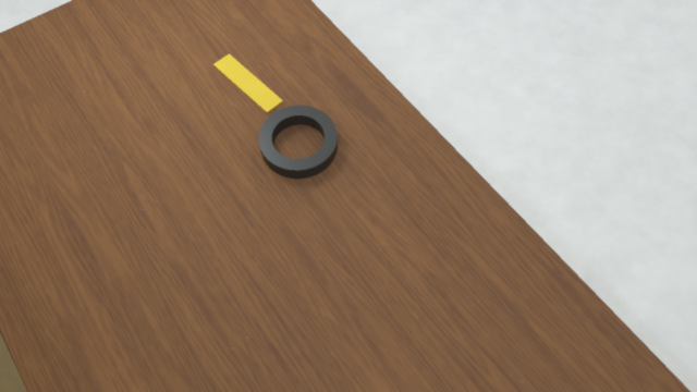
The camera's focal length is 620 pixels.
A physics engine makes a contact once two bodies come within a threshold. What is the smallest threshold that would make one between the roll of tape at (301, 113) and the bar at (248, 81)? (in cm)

2.1

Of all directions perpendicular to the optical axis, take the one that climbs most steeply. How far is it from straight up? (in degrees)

61

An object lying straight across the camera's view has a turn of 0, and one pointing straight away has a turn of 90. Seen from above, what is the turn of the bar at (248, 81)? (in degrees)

46

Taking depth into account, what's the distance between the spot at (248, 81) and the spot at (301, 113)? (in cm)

11.8

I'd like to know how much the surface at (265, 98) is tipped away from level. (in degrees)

0

